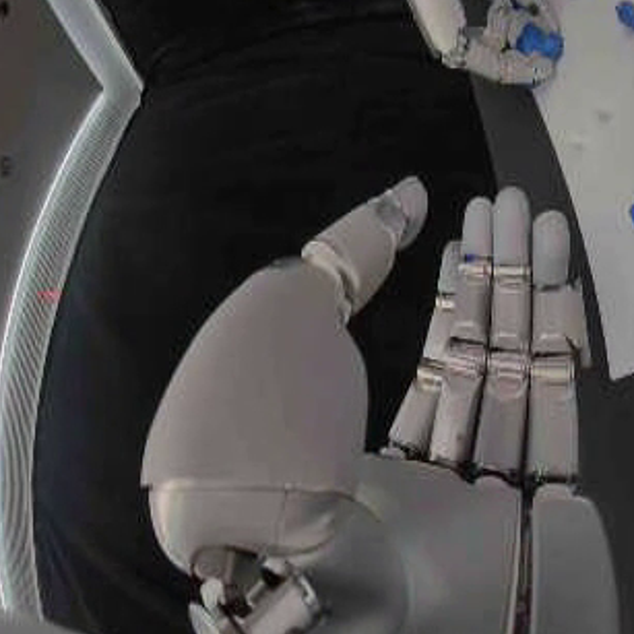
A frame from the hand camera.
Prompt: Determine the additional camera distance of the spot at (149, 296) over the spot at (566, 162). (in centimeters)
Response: 65 cm

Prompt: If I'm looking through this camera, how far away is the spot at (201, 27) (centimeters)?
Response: 111 cm

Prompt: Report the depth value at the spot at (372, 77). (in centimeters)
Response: 91 cm

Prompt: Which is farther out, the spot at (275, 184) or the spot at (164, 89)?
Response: the spot at (164, 89)

